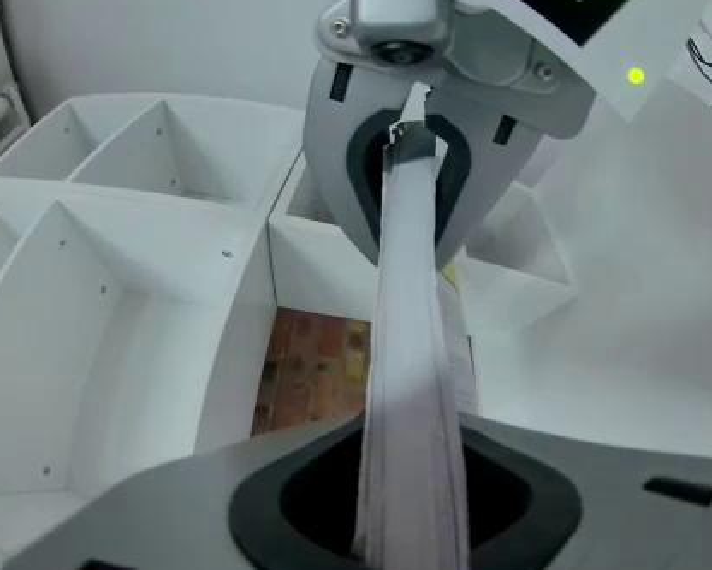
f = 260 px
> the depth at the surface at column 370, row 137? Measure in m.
0.097m.
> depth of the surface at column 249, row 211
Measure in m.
0.291m.
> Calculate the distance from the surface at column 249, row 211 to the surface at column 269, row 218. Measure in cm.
2.6cm.
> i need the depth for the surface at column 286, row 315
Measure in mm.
563mm.
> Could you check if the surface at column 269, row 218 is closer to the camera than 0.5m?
Yes.
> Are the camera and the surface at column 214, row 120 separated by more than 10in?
Yes.
